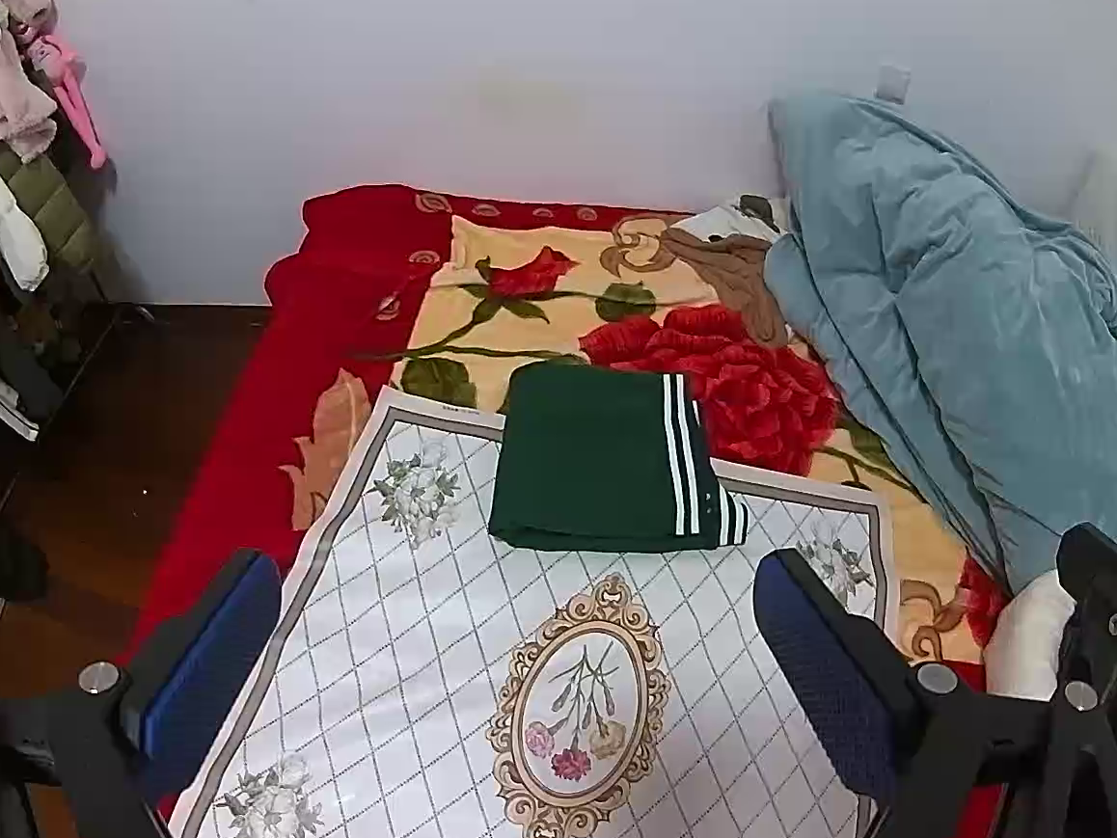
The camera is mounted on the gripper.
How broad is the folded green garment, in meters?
0.302
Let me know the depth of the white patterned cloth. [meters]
0.636
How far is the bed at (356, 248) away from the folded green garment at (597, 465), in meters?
0.707
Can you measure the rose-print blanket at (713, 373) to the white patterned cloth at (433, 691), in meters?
0.663
